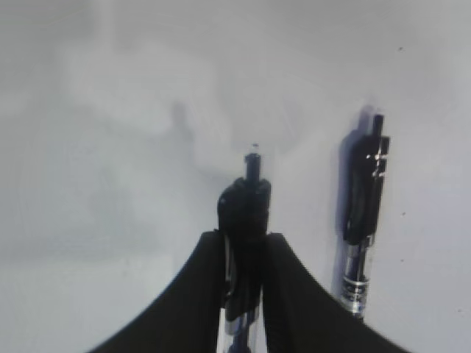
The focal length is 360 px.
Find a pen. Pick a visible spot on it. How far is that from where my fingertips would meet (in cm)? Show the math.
Where the fingertips would meet: at (242, 259), depth ≈ 12.0 cm
Pen: at (369, 154), depth ≈ 15.6 cm
Forward = object depth - fingertip depth = 15.6 - 12.0 = 3.6 cm
Right of the fingertips ≈ 5.5 cm
Down from the fingertips ≈ -3.6 cm
Straight-line distance = √(forward² + right² + down²) = √(3.6² + 5.5² + (-3.6)²) = 7.5 cm
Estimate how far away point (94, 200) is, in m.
0.171
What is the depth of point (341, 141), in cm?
16.4
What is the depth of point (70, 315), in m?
0.182
